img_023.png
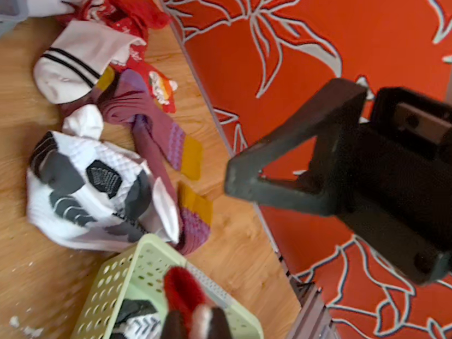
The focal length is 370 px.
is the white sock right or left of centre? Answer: left
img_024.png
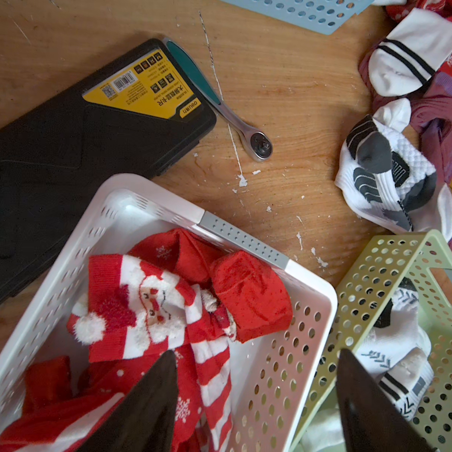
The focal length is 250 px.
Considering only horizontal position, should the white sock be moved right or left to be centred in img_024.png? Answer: left
